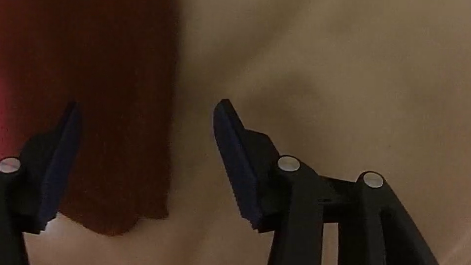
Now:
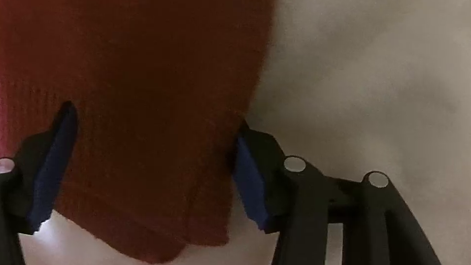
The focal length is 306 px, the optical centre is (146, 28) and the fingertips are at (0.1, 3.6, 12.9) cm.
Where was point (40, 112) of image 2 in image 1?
[33, 118]
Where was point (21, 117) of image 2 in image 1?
[13, 127]
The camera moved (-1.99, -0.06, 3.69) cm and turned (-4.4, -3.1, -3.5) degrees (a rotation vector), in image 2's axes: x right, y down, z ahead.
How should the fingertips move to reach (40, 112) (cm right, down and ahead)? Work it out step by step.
In image 1: (33, 118)
Lens distortion: too large to triangulate
Depth ≈ 15.7 cm
Right of the camera ≈ -5.9 cm
Down from the camera ≈ 4.6 cm
Offset = (right, down, depth) - fingertips = (-5.9, 4.6, 15.7) - (0.1, 3.6, 12.9) = (-6.0, 1.0, 2.8) cm
Between the fingers? no
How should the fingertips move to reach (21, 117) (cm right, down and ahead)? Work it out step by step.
In image 1: (13, 127)
Lens distortion: too large to triangulate
Depth ≈ 16.5 cm
Right of the camera ≈ -7.5 cm
Down from the camera ≈ 5.3 cm
Offset = (right, down, depth) - fingertips = (-7.5, 5.3, 16.5) - (0.1, 3.6, 12.9) = (-7.6, 1.7, 3.6) cm
Between the fingers? no
